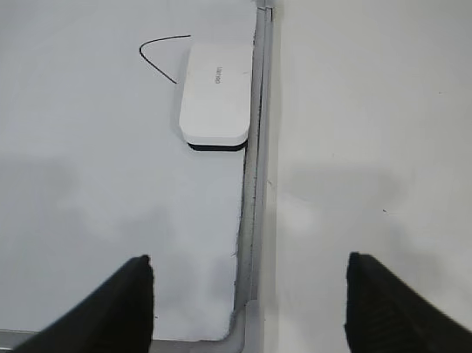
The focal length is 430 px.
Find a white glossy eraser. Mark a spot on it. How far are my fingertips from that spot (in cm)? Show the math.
Where the fingertips would meet: at (248, 282), depth ≈ 12.1 cm
White glossy eraser: at (214, 121), depth ≈ 36.7 cm
Forward = object depth - fingertip depth = 36.7 - 12.1 = 24.6 cm
Right of the fingertips ≈ -3.2 cm
Down from the fingertips ≈ -8.7 cm
Straight-line distance = √(forward² + right² + down²) = √(24.6² + (-3.2)² + (-8.7)²) = 26.3 cm
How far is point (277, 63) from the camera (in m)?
0.468
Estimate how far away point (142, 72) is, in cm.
44.3
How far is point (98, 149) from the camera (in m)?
0.383
